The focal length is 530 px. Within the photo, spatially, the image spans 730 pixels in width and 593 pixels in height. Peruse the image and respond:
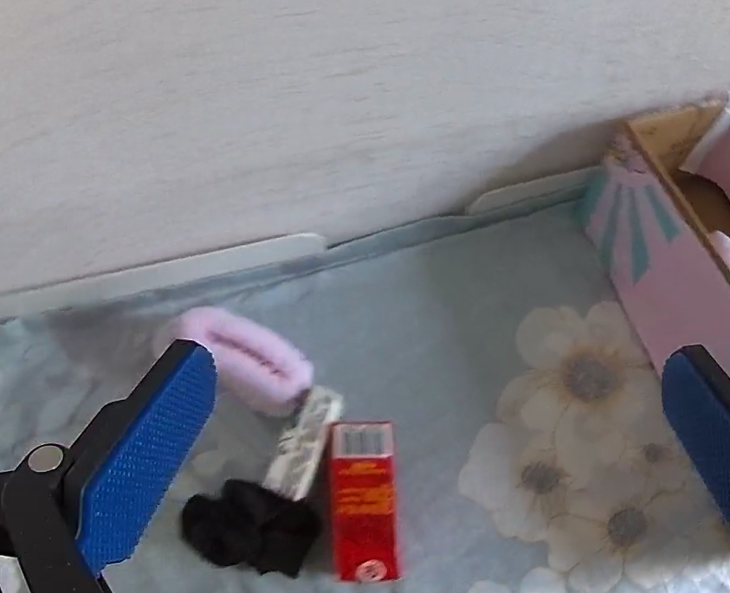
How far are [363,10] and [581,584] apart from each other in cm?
34.4

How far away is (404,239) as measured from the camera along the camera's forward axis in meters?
0.38

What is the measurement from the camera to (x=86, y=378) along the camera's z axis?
329 mm

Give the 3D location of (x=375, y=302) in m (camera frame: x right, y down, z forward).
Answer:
(0.007, 0.004, 0.363)

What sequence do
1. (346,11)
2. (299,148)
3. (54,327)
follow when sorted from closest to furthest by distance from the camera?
(346,11) < (299,148) < (54,327)

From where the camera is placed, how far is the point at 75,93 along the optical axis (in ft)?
0.64

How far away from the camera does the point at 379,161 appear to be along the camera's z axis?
0.30 meters

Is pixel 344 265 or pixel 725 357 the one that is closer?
pixel 725 357

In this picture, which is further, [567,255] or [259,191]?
[567,255]

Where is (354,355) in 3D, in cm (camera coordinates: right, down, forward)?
(-0.7, 3.9, 34.7)

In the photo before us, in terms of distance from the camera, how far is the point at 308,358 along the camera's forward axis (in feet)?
1.13

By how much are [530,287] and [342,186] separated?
0.515 feet

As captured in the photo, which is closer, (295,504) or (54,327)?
(295,504)

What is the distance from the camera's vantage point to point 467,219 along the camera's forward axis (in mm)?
380

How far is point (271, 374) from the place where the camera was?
0.948 ft

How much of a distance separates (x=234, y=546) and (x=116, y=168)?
8.11 inches

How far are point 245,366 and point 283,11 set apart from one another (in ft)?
0.60

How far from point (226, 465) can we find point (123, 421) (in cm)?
24.4

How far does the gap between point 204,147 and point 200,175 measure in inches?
0.80

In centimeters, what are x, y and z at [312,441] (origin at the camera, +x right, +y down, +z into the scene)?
(-2.9, 7.8, 27.9)

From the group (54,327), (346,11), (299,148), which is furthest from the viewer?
(54,327)

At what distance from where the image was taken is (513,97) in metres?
0.28

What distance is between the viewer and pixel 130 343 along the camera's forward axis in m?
0.34
